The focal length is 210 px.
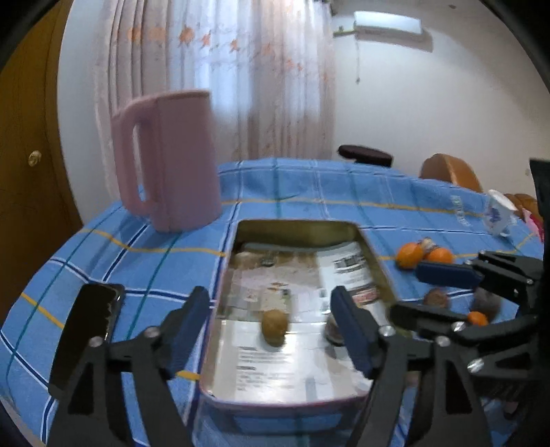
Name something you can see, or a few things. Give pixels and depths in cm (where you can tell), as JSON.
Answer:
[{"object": "metal tray", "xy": [296, 227], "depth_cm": 25.4}, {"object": "tall pink jug", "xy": [168, 162], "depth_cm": 25.5}, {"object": "white cup", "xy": [498, 213]}, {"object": "small brown fruit", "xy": [274, 326], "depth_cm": 15.4}, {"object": "black phone", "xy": [86, 327]}]

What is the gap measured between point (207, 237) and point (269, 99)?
1317 millimetres

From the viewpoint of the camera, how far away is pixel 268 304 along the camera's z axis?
19.9 cm

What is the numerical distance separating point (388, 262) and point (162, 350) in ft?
0.894

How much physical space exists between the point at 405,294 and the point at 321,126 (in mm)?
2243

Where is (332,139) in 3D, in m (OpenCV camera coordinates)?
(0.794, -1.194, 2.333)

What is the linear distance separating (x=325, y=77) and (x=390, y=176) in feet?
6.959

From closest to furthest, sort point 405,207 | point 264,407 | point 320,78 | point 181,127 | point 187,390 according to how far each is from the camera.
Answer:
point 264,407 → point 187,390 → point 181,127 → point 405,207 → point 320,78

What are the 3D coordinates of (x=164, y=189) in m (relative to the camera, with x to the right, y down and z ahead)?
(-0.150, -0.065, 0.271)

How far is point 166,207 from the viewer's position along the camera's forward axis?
0.930 feet

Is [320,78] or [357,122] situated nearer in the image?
[320,78]

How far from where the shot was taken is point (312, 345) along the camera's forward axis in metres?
0.160

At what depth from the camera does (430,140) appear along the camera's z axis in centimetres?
173.0

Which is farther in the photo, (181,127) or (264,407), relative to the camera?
(181,127)

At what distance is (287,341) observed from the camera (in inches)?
6.44

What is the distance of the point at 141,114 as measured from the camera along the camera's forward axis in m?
0.192

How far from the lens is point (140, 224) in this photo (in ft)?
1.043

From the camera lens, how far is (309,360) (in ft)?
0.486
